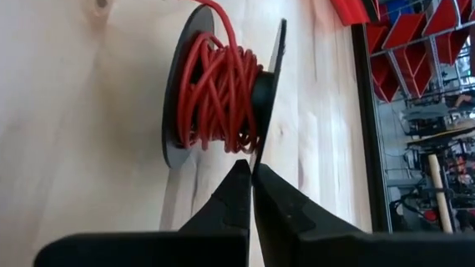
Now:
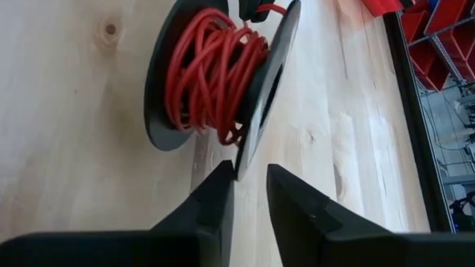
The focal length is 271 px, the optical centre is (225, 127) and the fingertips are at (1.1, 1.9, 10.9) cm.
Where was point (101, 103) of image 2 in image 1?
[88, 80]
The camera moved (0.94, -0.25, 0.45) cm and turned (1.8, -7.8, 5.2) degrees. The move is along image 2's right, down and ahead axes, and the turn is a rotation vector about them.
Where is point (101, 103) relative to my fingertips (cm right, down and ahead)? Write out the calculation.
Same point in image 1: (88, 80)
Lens distortion: small
Corrected for the turn = (88, 80) rotated by (-1.8, 7.8, -5.2) degrees = (129, 101)
Parallax in x = 129 - 101 = 28 px
Pixels from centre = 129 - 225 = -96 px
Depth = (focal length · move right - pixels from centre · move ahead) / parallax = (271 · 0.94 - (-96) · 0.45) / 28 = (254.74 - (-43.2)) / 28 = 297.94 / 28 = 10.6 cm
Right of the camera = (x - centre x) · depth / focal length = (101 - 225) · 10.6 / 271 = -4.9 cm
Down from the camera = (y - centre y) · depth / focal length = (103 - 127) · 10.6 / 271 = -0.9 cm
From the fingertips = (right, down, depth) - fingertips = (-4.9, -0.9, 10.6) - (1.1, 1.9, 10.9) = (-6.0, -2.8, -0.3) cm
Between the fingers? no
